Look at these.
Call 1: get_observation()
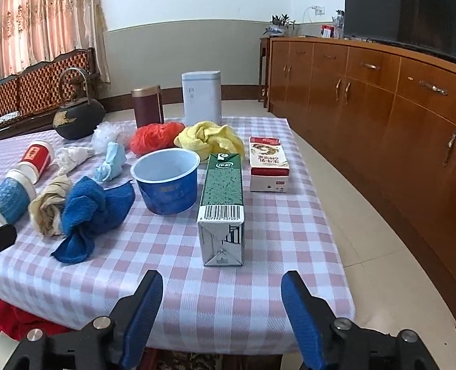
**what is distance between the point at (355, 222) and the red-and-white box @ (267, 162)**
~836 mm

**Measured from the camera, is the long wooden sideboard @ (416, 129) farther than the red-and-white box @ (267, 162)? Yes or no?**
yes

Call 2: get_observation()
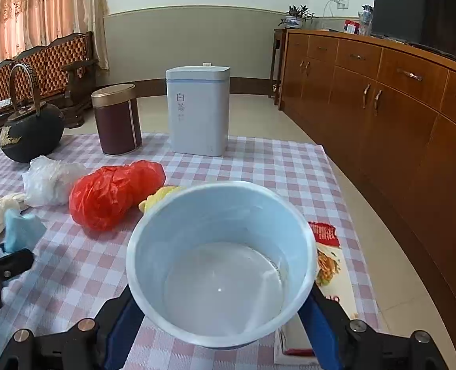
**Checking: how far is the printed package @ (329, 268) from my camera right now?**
~153 mm

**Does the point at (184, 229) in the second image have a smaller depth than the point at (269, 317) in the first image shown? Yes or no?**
yes

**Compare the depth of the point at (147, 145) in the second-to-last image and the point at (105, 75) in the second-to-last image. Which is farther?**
the point at (105, 75) in the second-to-last image

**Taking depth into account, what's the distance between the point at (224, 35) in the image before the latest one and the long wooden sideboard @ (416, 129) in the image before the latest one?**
~2255 mm

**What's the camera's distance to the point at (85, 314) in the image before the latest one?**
~183 mm

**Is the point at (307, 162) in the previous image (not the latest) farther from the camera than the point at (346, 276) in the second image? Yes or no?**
yes

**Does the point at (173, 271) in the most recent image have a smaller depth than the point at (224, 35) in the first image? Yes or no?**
yes

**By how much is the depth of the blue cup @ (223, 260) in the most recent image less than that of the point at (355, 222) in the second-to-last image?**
816 mm

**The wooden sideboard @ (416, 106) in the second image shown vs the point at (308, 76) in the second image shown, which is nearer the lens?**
the wooden sideboard @ (416, 106) in the second image shown

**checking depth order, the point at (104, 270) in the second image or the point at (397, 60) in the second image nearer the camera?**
the point at (104, 270) in the second image

